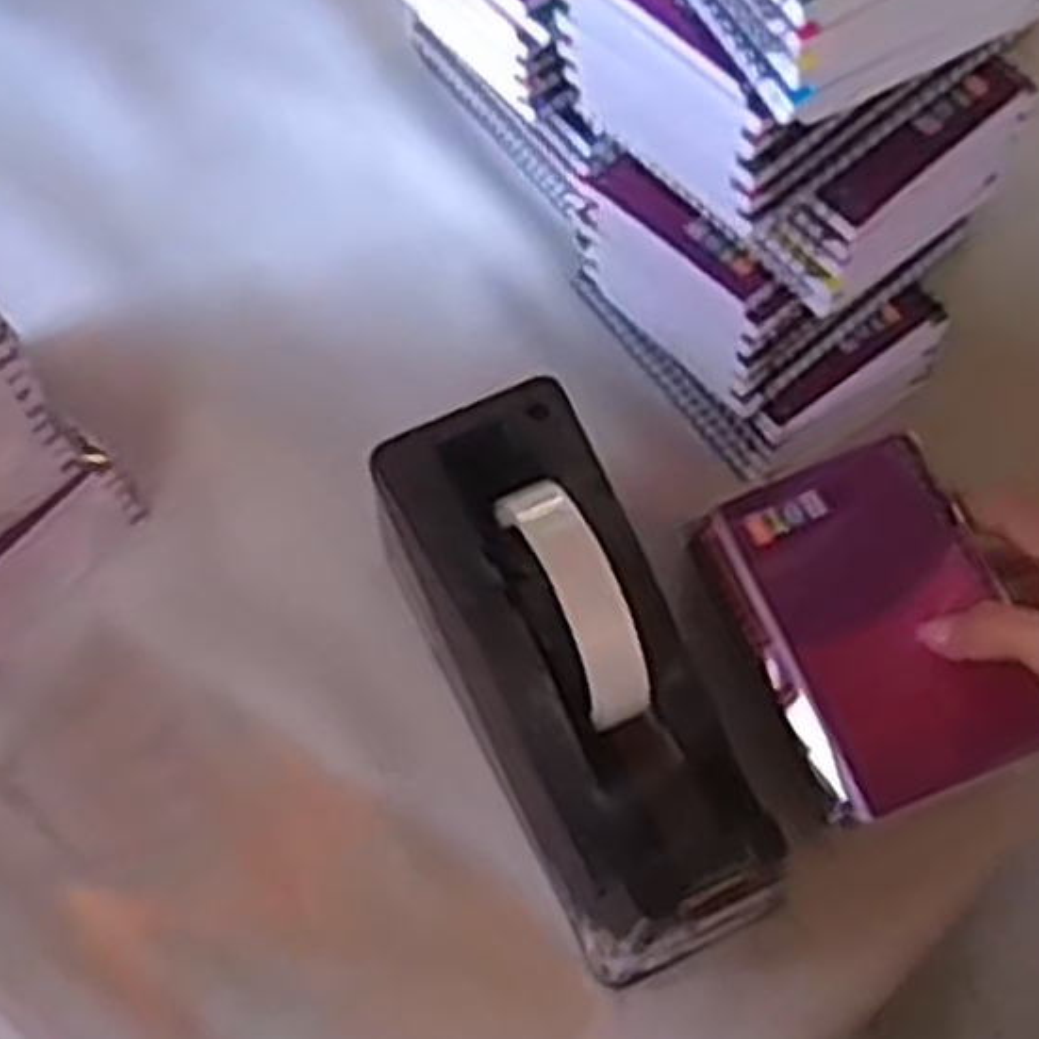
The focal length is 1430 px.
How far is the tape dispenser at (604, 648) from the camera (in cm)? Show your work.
Endpoints: (445, 413), (707, 942)
Physical size ≈ 21.5 cm
Size in pixels = √((707 − 445)² + (942 − 413)²) = 590 px
Depth = focal length × physical size ÷ size in pixels = 1430 × 21.5 ÷ 590 = 52.1 cm
